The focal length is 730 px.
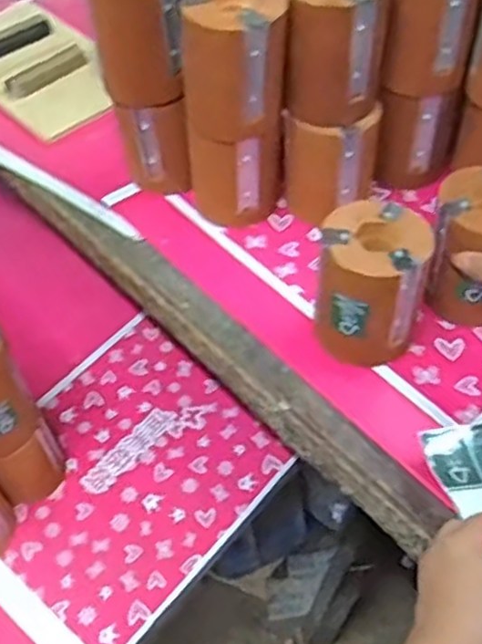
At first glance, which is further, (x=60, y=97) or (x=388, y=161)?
(x=60, y=97)

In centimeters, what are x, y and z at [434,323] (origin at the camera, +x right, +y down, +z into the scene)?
(15.7, 0.1, 59.2)

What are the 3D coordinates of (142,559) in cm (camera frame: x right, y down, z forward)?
(-9.7, 23.5, 71.6)

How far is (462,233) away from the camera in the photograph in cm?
53.2

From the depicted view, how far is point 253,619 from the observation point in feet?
3.668

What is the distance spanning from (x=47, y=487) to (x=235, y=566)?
45.2 centimetres

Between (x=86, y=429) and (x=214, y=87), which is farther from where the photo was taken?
(x=86, y=429)

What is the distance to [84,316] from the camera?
1039mm

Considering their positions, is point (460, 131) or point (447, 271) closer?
point (447, 271)

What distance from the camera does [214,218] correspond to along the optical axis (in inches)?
26.48

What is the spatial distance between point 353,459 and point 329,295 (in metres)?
0.119

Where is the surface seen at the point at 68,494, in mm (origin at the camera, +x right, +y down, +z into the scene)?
(-182, 183, 769)

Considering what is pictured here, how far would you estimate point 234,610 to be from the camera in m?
1.118

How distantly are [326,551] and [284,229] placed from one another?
0.654 m

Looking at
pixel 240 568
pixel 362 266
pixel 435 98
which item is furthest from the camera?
pixel 240 568

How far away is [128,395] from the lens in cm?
84.3

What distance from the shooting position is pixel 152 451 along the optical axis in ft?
2.603

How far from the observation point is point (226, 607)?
3.668 feet

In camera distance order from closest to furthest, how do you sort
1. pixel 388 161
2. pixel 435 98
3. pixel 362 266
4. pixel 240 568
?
pixel 362 266, pixel 435 98, pixel 388 161, pixel 240 568

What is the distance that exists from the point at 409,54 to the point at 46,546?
22.46 inches

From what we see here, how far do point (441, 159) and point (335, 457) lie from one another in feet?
0.995

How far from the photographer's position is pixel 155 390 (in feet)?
2.759

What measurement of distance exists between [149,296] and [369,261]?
0.227 meters
